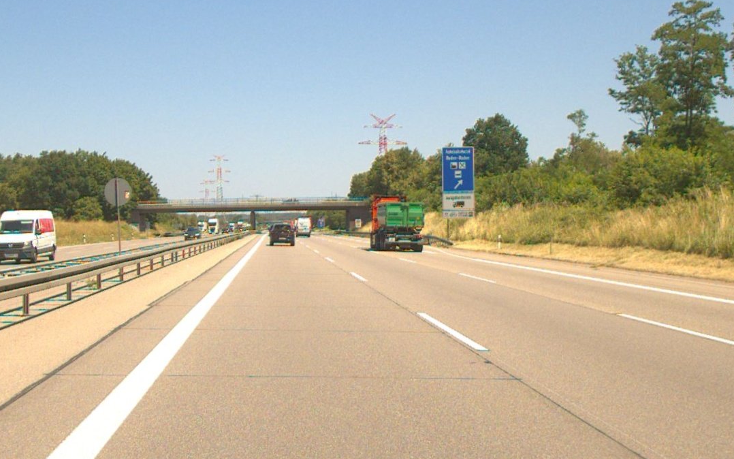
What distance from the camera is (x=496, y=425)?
343 inches

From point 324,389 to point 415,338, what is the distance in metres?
5.11

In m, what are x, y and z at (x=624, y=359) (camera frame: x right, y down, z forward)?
(3.04, 1.47, 13.27)

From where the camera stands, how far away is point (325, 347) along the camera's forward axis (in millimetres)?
13877

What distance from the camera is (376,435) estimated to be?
320 inches

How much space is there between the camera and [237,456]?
287 inches

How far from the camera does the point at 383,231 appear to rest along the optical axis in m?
76.3

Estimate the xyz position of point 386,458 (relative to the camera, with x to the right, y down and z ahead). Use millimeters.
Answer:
(124, 1447, 7315)

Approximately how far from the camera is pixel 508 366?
12.4 m

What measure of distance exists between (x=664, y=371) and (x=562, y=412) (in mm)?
3195

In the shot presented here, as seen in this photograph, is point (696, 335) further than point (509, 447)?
Yes

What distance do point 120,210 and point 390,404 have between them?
22.0 metres

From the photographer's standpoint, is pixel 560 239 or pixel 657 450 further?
pixel 560 239

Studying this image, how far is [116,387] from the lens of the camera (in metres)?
10.3

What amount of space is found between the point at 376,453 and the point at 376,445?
37 centimetres

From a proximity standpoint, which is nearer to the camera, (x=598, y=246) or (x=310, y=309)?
(x=310, y=309)

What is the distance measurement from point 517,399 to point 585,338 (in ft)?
19.6

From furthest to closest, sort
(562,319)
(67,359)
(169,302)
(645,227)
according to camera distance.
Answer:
(645,227), (169,302), (562,319), (67,359)

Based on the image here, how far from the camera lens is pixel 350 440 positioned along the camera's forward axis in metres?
7.91

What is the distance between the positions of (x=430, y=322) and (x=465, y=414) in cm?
881

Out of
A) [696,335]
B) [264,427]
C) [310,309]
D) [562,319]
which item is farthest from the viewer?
[310,309]

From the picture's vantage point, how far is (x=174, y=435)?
26.1 feet

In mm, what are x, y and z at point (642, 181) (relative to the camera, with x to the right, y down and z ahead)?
(14752, -2452, 60061)
